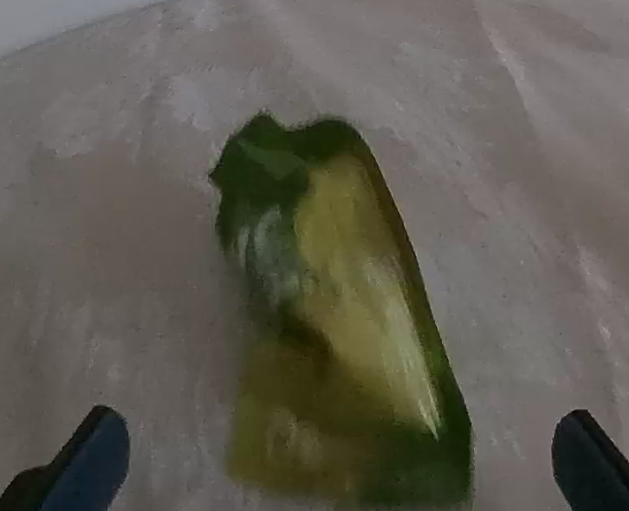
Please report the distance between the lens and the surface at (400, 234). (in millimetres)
138

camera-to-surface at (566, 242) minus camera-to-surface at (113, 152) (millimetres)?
-27

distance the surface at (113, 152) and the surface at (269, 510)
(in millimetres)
138

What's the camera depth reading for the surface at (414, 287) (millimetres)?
135

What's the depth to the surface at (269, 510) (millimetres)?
136

